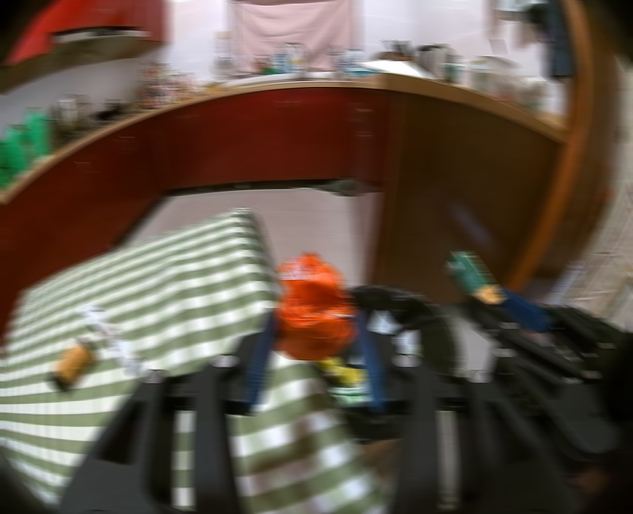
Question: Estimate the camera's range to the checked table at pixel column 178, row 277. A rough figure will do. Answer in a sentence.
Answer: The checked table at pixel column 178, row 277 appears at a camera distance of 237 mm.

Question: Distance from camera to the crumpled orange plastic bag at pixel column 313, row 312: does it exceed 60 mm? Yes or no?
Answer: Yes

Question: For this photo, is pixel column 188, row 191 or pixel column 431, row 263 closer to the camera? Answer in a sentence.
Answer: Of pixel column 431, row 263 and pixel column 188, row 191, the one nearer the lens is pixel column 431, row 263.

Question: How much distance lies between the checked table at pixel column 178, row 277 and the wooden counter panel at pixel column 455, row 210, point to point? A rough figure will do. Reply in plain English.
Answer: Straight-line distance, the checked table at pixel column 178, row 277 to the wooden counter panel at pixel column 455, row 210: 640 mm.

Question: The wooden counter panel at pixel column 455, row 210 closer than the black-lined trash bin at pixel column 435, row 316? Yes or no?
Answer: No

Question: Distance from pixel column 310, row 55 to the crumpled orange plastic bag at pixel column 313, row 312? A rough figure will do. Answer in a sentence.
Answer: In the real scene, the crumpled orange plastic bag at pixel column 313, row 312 and pixel column 310, row 55 are separated by 2215 mm, point to point.

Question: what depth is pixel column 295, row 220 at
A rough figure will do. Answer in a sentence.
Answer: Seen from the camera, pixel column 295, row 220 lies at a depth of 1407 mm.

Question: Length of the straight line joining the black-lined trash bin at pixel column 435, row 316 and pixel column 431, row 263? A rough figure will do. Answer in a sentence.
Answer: Measured in 3D, the distance from the black-lined trash bin at pixel column 435, row 316 to pixel column 431, row 263 is 411 mm.

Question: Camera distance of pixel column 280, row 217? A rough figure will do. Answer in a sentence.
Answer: The range from the camera to pixel column 280, row 217 is 1436 mm.

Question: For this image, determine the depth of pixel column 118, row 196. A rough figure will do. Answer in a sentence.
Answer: Pixel column 118, row 196 appears at a camera distance of 1140 mm.

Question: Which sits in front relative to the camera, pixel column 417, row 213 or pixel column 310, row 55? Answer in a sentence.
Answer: The nearer to the camera, of pixel column 417, row 213 and pixel column 310, row 55, is pixel column 417, row 213.

